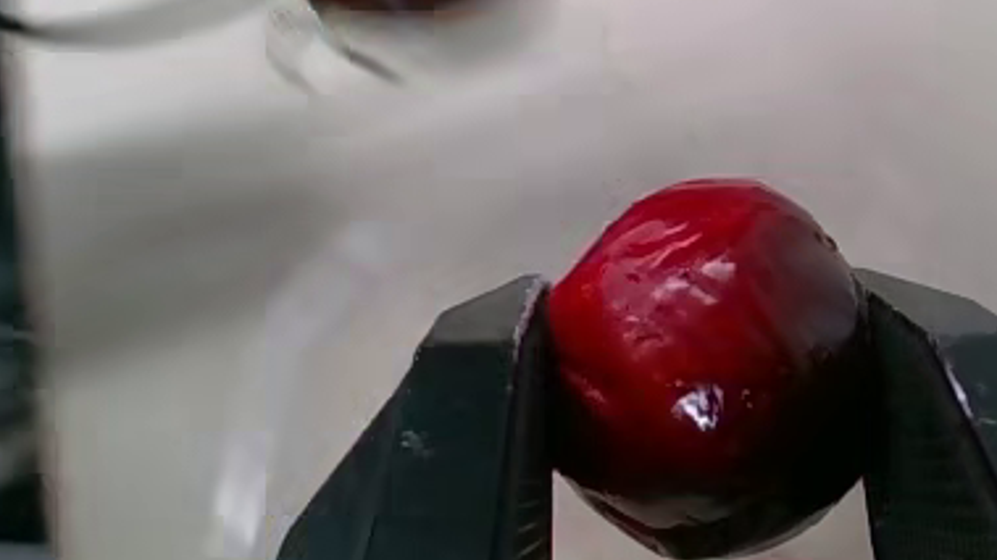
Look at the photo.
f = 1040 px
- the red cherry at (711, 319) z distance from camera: 80 mm
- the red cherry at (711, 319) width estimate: 25 mm
